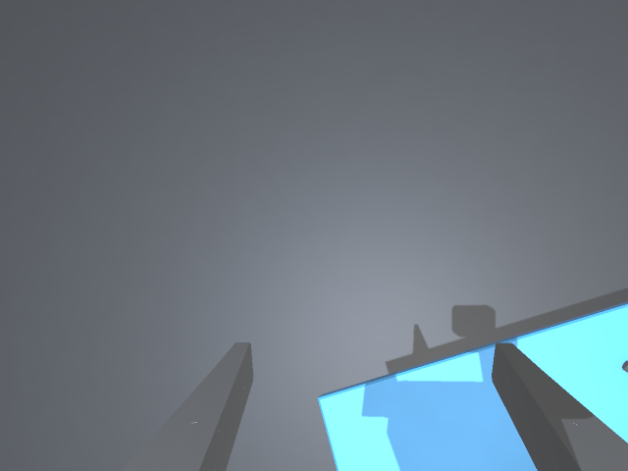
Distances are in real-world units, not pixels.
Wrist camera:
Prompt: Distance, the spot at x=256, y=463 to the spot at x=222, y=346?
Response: ~0.306 m

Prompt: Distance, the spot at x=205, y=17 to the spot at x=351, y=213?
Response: ~0.843 m

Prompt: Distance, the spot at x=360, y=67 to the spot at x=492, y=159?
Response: ~0.479 m

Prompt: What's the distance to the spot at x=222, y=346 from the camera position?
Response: ~1.169 m

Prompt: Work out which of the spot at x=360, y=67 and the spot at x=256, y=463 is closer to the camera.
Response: The spot at x=256, y=463

